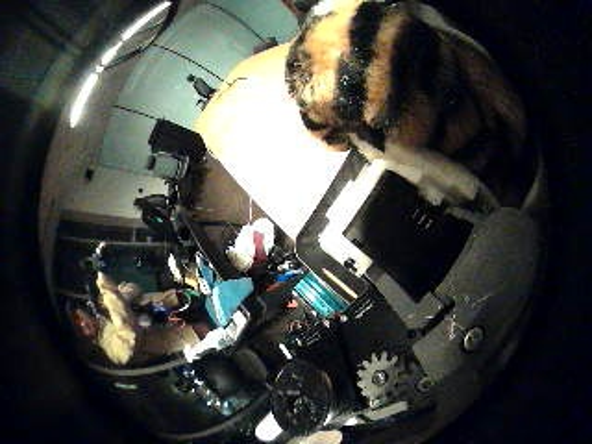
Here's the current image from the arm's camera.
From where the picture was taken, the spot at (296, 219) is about 20.0 inches away.
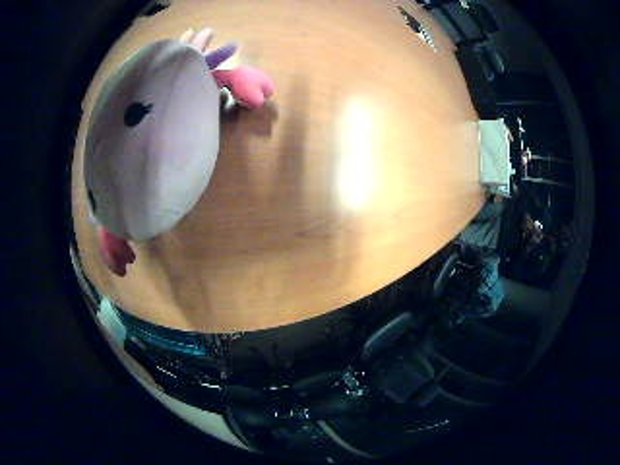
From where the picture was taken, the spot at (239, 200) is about 4.3 inches away.
